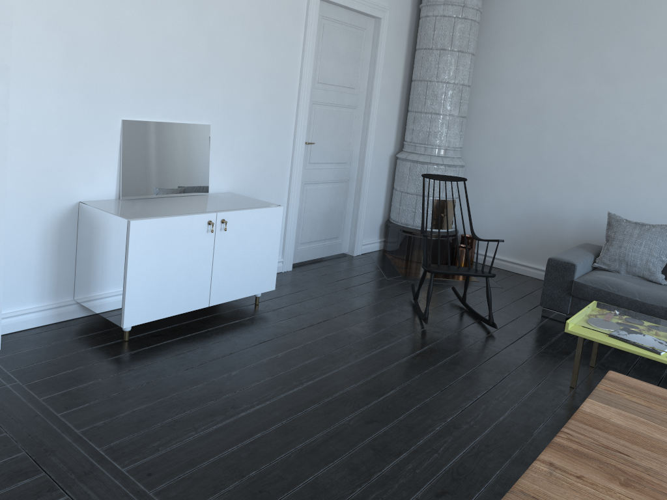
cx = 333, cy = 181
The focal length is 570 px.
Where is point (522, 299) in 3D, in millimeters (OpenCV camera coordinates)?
(1633, 1020, 4951)

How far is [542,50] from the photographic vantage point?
5614 mm

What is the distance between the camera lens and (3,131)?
113 inches

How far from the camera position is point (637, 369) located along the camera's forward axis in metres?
3.71

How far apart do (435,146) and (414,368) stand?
111 inches

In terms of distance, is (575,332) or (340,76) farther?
(340,76)

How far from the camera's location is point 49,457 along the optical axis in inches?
87.3

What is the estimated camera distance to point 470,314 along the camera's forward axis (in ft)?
14.5

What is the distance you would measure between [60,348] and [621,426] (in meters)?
2.78

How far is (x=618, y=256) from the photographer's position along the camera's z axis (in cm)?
459

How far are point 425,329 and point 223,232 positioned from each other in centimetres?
155

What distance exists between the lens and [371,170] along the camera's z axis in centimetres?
583

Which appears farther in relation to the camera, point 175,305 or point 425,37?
point 425,37

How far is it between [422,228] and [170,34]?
2327 millimetres

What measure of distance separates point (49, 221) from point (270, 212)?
4.48ft

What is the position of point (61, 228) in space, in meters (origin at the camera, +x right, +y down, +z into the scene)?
(-1.61, 0.28, 3.39)

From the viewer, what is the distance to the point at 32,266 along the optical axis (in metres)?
3.29

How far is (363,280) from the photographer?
4.98m

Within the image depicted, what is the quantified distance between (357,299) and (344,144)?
1.64 metres

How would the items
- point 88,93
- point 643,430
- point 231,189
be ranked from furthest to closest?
point 231,189 > point 88,93 > point 643,430

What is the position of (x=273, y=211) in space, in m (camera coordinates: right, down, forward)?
(-0.42, 0.21, 3.97)

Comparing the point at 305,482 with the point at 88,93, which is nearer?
the point at 305,482

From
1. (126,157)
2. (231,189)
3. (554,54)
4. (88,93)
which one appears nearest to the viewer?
(88,93)
